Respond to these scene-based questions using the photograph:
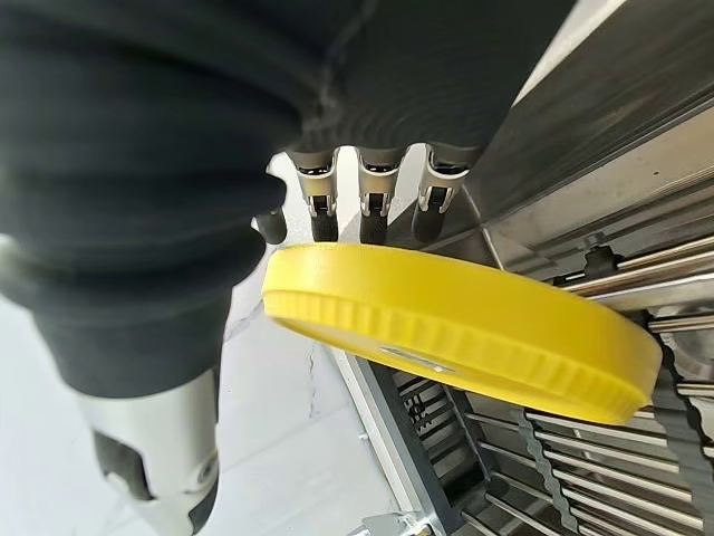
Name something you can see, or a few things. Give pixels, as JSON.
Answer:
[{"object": "plate", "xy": [469, 325]}]

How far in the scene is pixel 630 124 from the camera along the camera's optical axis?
0.572 feet

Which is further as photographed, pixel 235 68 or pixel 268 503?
pixel 268 503

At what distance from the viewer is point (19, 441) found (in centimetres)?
38.8

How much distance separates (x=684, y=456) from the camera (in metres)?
0.163

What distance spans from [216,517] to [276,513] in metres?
0.072

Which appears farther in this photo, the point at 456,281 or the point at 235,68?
the point at 456,281

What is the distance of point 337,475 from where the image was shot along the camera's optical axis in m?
0.470

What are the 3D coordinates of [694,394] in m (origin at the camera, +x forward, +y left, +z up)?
(0.150, -0.154, -0.046)

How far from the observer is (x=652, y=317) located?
151mm

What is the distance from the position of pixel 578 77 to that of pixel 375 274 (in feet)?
0.524

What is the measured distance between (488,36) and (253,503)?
1.680 ft

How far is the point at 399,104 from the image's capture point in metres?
0.068

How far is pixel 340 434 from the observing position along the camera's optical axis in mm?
477

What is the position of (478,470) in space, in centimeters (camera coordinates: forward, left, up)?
(34.4, -13.4, -17.9)

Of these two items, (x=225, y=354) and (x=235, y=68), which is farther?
(x=225, y=354)

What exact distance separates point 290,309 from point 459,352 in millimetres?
65

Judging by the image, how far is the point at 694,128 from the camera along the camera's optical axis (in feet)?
0.514
